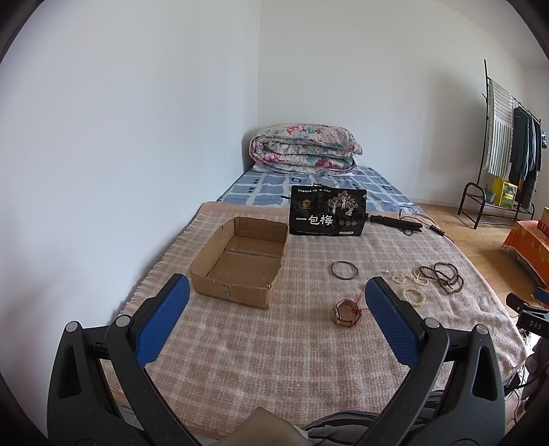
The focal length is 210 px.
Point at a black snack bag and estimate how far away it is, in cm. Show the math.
Pixel: (319, 209)
Opposite edges: (327, 235), (328, 187)
Size in the image = √((328 − 327)² + (235 − 187)²) = 48 px
Real size ≈ 14.6 cm
Depth = focal length × real size ÷ size in the image = 210 × 14.6 ÷ 48 = 63.9 cm
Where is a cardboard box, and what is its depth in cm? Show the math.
Pixel: (237, 267)
Opposite edges: (203, 249), (280, 267)
Size in the image = √((280 − 203)² + (267 − 249)²) = 79 px
Real size ≈ 18.7 cm
Depth = focal length × real size ÷ size in the image = 210 × 18.7 ÷ 79 = 49.7 cm
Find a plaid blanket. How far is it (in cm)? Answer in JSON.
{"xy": [229, 358], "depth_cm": 28.3}
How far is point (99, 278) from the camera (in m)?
0.297
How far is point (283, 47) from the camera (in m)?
1.376
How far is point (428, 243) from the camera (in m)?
0.583
